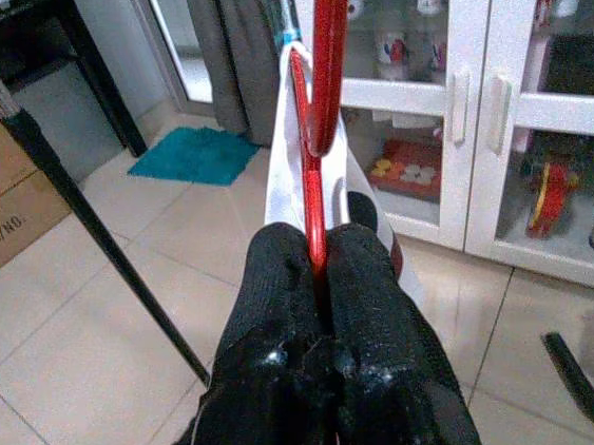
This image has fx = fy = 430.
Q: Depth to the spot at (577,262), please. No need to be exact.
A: 0.84 metres.
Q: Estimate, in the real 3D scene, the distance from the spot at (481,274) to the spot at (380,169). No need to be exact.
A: 0.35 metres.
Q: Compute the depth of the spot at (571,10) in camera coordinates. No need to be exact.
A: 0.62 metres.
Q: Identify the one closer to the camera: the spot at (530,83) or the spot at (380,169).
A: The spot at (530,83).
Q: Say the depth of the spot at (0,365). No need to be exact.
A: 1.09 metres.
